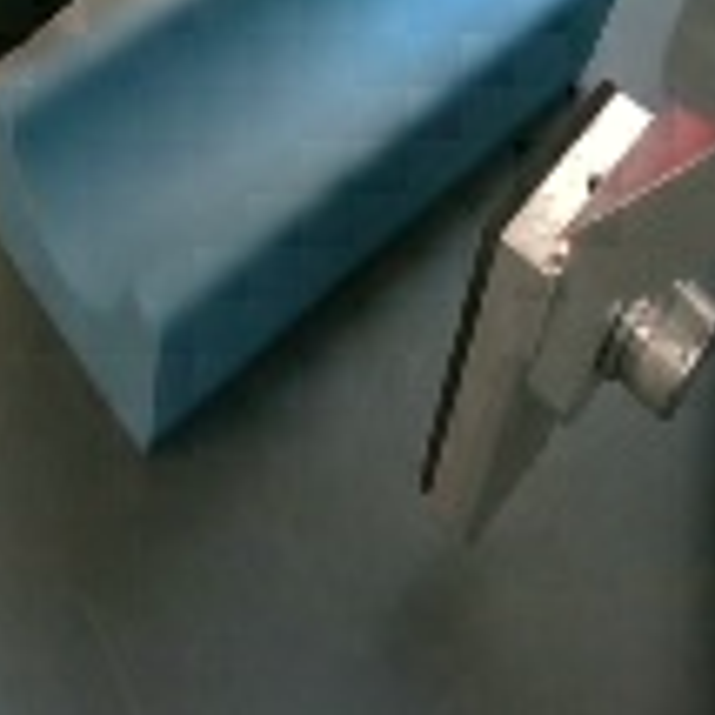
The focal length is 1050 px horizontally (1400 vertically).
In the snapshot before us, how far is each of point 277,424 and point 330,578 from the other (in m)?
0.019

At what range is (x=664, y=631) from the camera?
14.8 cm

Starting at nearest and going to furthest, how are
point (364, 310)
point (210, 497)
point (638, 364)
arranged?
1. point (638, 364)
2. point (210, 497)
3. point (364, 310)

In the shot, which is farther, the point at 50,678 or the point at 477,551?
the point at 477,551

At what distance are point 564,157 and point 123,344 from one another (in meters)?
0.056

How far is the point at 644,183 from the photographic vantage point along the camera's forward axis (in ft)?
0.349

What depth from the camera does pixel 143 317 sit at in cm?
12.6

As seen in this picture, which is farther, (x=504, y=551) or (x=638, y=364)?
(x=504, y=551)

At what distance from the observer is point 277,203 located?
13.6 centimetres

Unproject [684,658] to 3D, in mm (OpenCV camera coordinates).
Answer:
(43, 30, 147)

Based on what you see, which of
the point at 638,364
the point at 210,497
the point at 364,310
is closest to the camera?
the point at 638,364

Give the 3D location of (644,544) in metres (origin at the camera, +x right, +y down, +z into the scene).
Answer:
(0.039, 0.020, 0.154)

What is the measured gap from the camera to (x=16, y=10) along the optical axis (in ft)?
0.517

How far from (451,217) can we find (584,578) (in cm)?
4.9

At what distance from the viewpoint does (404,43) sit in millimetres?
170

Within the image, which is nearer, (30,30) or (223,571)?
(223,571)

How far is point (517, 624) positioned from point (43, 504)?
0.211 feet

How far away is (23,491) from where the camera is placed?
0.442 ft

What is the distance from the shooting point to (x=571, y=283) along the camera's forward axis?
0.114 m

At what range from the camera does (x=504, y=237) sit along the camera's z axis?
11.5 cm

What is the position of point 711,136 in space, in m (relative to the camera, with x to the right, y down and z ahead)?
(0.031, -0.015, 0.101)

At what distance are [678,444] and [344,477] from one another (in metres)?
0.051

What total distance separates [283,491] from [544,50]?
0.069m
